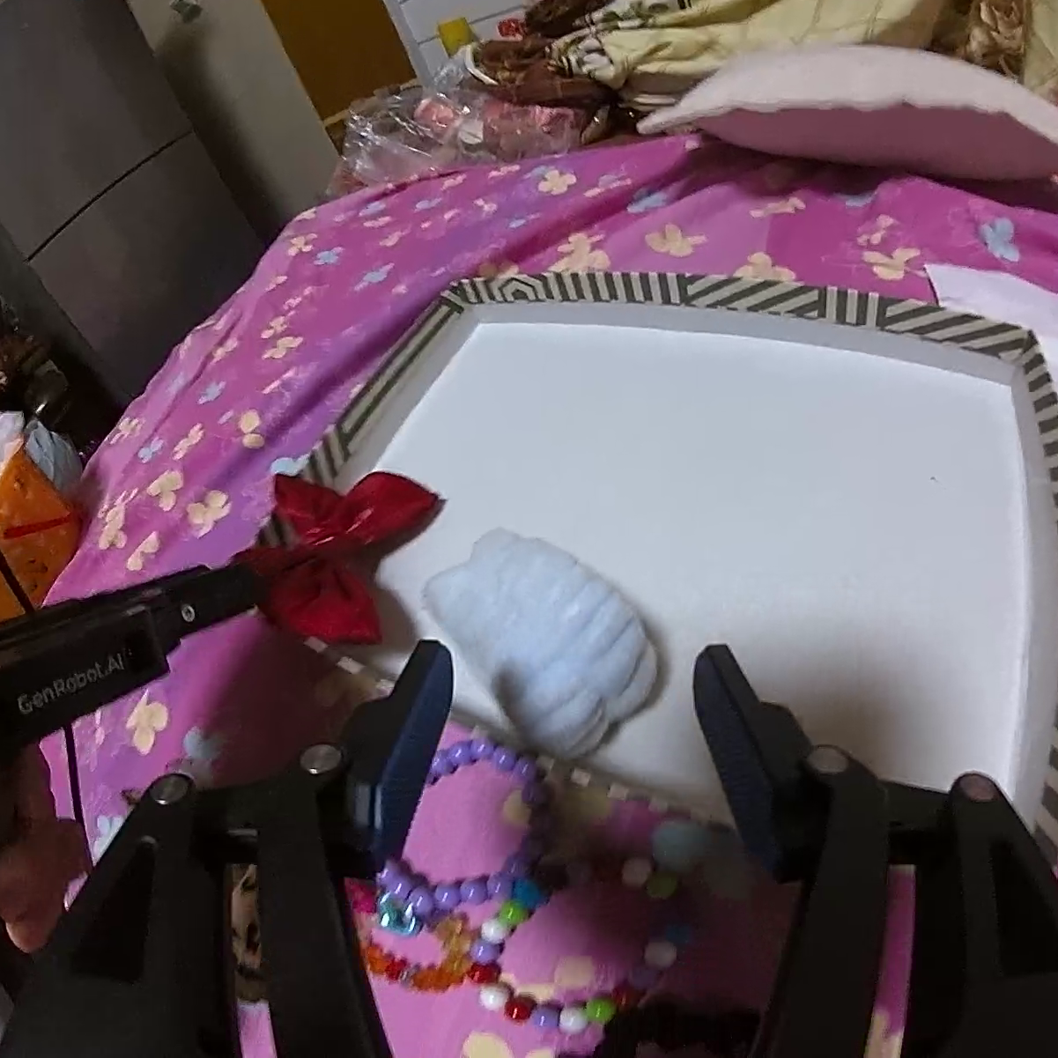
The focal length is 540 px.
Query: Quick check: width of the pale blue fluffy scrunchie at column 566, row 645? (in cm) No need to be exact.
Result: 5
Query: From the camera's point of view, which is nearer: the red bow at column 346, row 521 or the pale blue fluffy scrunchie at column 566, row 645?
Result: pale blue fluffy scrunchie
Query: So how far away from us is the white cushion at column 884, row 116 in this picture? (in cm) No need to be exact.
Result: 26
